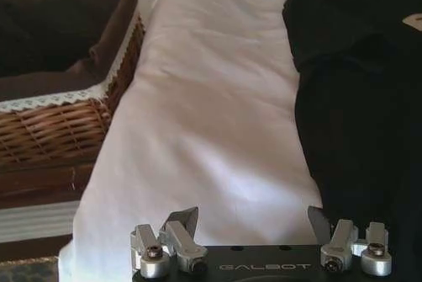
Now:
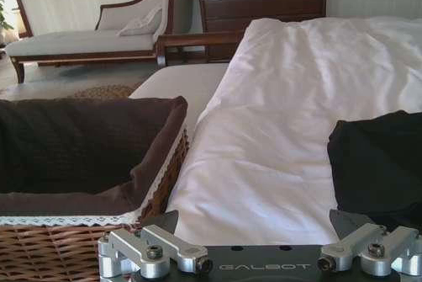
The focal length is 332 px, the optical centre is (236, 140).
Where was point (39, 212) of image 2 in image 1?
[5, 97]
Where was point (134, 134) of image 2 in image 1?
[86, 29]
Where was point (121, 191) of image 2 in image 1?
[83, 65]
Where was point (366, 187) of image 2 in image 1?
[319, 38]
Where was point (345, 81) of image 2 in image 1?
out of view
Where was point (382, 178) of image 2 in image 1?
[333, 28]
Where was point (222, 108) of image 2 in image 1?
out of view
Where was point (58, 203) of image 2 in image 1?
[22, 85]
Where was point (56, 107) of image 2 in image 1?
out of view
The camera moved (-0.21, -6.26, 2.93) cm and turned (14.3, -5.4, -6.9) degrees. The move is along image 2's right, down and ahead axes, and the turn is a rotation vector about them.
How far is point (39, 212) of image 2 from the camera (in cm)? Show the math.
Same point in image 1: (5, 97)
Lens distortion: small
Without the rotation = (5, 97) rotated by (-14.3, 5.4, 6.9) degrees = (52, 156)
Disparity in y = 156 - 212 = -56 px
Pixels from centre = 156 - 140 = 16 px
Depth = (focal length · move down - pixels from centre · move ahead) / disparity = (332 · (-6.26) - 16 · 2.93) / (-56) = (-2078.32 - 46.88) / (-56) = -2125.2 / (-56) = 37.9 cm
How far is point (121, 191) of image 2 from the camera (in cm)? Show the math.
Same point in image 1: (83, 65)
Lens distortion: small
Without the rotation = (83, 65) rotated by (-14.3, 5.4, 6.9) degrees = (128, 135)
Disparity in y = 135 - 191 = -56 px
Pixels from centre = 135 - 140 = -5 px
Depth = (focal length · move down - pixels from centre · move ahead) / disparity = (332 · (-6.26) - (-5) · 2.93) / (-56) = (-2078.32 - (-14.65)) / (-56) = -2063.67 / (-56) = 36.9 cm
